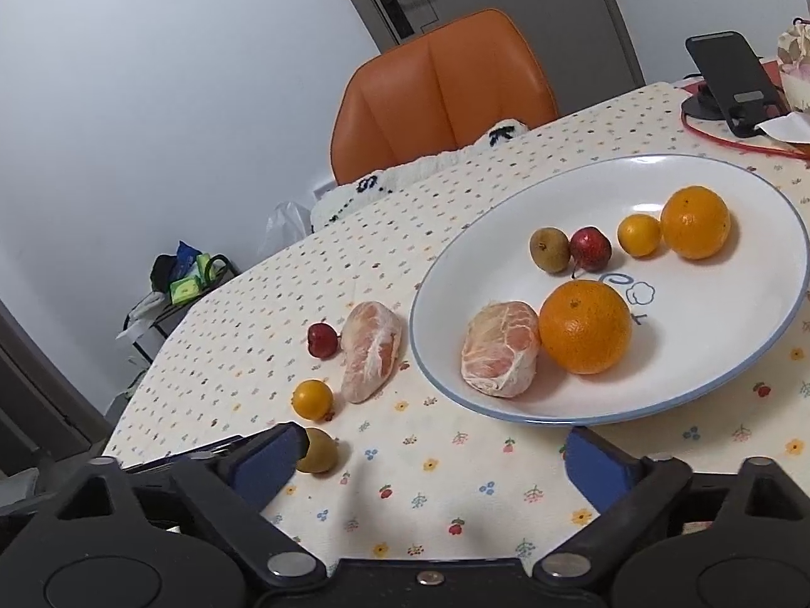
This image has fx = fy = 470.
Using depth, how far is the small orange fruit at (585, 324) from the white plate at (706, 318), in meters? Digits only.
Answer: 0.067
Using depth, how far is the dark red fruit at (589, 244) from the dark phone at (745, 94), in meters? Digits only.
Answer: 0.244
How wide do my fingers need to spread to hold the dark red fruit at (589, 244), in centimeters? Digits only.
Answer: 2.5
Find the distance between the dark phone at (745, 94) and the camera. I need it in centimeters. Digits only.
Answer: 30.1
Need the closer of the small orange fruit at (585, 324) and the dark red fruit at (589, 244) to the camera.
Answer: small orange fruit
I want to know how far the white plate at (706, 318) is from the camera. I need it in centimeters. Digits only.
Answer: 19.2
